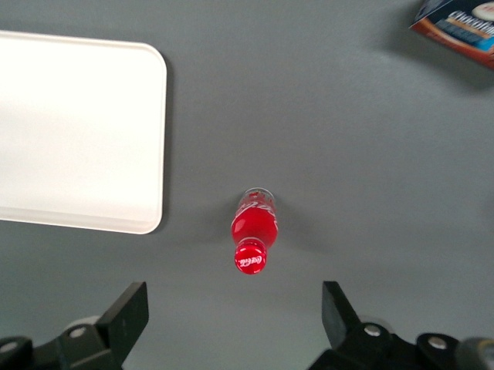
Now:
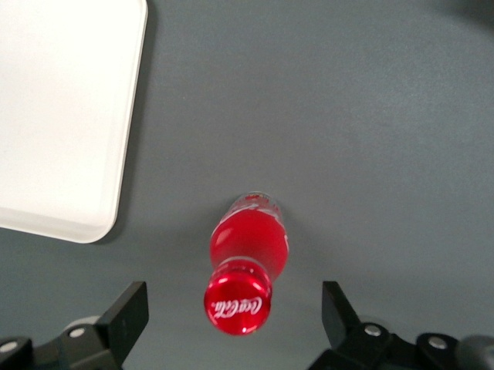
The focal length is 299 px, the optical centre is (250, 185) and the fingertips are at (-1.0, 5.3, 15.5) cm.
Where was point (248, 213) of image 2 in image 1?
[252, 210]
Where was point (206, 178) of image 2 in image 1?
[221, 181]
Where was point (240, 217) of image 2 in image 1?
[247, 213]
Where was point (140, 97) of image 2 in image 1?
[168, 130]
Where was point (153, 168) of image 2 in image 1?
[183, 178]
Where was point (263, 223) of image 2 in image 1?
[262, 216]
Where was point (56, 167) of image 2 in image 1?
[116, 184]
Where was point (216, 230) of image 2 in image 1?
[234, 222]
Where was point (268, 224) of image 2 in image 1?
[265, 216]
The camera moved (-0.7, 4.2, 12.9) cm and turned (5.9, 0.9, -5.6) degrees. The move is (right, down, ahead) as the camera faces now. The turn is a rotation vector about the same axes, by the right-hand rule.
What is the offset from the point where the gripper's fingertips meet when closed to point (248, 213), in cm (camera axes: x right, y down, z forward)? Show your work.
Same point in image 1: (252, 210)
Lens distortion: small
With the camera's turn undone = (252, 210) rotated by (-5.9, -0.9, 5.6) degrees = (243, 241)
Shift in y = 241 − 213 = 28 px
Pixels from centre = 241 − 185 = 56 px
Depth = (focal length × move down − pixels from centre × move ahead) / shift = (299 × 4.2 − 56 × 12.9) / 28 = (1255.8 − 722.4) / 28 = 533.4 / 28 = 19.1 cm
Right of the camera = (x − centre x) × depth / focal length = (248 − 250) × 19.1 / 299 = -0.1 cm
Down from the camera = (y − centre y) × depth / focal length = (213 − 185) × 19.1 / 299 = 1.8 cm
Offset = (right, down, depth) − fingertips = (-0.1, 1.8, 19.1) − (-1.0, 5.3, 15.5) = (0.9, -3.5, 3.6) cm
Between the fingers? no
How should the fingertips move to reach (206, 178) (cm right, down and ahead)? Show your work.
Same point in image 1: (221, 181)
Lens distortion: small
With the camera's turn undone = (221, 181) rotated by (-5.9, -0.9, 5.6) degrees = (215, 209)
Shift in y = 209 − 178 = 31 px
Pixels from centre = 209 − 185 = 24 px
Depth = (focal length × move down − pixels from centre × move ahead) / shift = (299 × 4.2 − 24 × 12.9) / 31 = (1255.8 − 309.6) / 31 = 946.2 / 31 = 30.5 cm
Right of the camera = (x − centre x) × depth / focal length = (206 − 250) × 30.5 / 299 = -4.5 cm
Down from the camera = (y − centre y) × depth / focal length = (178 − 185) × 30.5 / 299 = -0.7 cm
Offset = (right, down, depth) − fingertips = (-4.5, -0.7, 30.5) − (-1.0, 5.3, 15.5) = (-3.5, -6.0, 15.0) cm
Between the fingers? no
